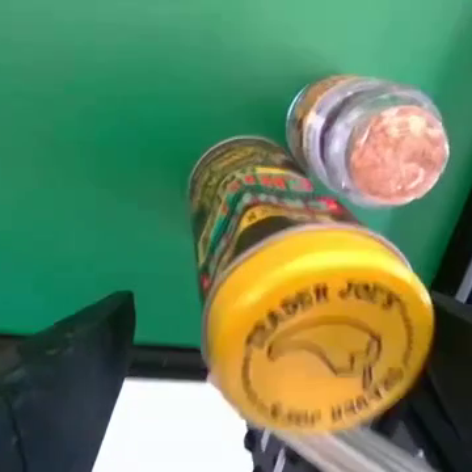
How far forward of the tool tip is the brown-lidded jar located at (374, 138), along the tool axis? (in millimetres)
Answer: Approximately 33 mm.
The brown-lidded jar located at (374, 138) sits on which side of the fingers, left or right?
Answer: Right.
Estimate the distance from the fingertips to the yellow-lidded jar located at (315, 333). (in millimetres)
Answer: Approximately 25 mm.
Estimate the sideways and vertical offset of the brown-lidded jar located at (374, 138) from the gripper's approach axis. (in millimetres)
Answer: Right by 30 mm, up by 38 mm.
